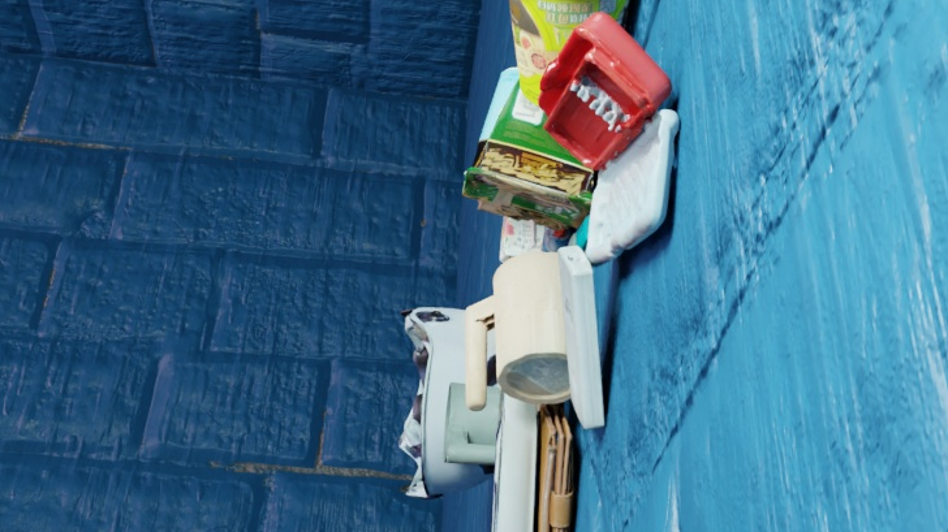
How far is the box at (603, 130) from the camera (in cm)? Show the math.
Endpoints: (579, 24), (648, 237)
Real size ~ 15.7 cm
Size in pixels = sqrt((648 - 579)**2 + (237 - 24)**2) = 224 px
Focal length ~ 1190 px
Distance from the camera = focal length * real size / size in pixels = 1190 * 15.7 / 224 = 83.4 cm
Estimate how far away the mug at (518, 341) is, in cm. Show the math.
Endpoints: (530, 251), (530, 403)
Real size ~ 13.0 cm
Size in pixels = 403 - 251 = 152 px
Distance from the camera = focal length * real size / size in pixels = 1190 * 13.0 / 152 = 101.8 cm
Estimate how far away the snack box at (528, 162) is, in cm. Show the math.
Endpoints: (515, 68), (468, 198)
Real size ~ 12.6 cm
Size in pixels = sqrt((515 - 468)**2 + (198 - 68)**2) = 138 px
Distance from the camera = focal length * real size / size in pixels = 1190 * 12.6 / 138 = 108.7 cm
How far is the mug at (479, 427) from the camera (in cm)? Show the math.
Endpoints: (460, 383), (460, 464)
Real size ~ 8.3 cm
Size in pixels = 464 - 383 = 81 px
Distance from the camera = focal length * real size / size in pixels = 1190 * 8.3 / 81 = 121.9 cm
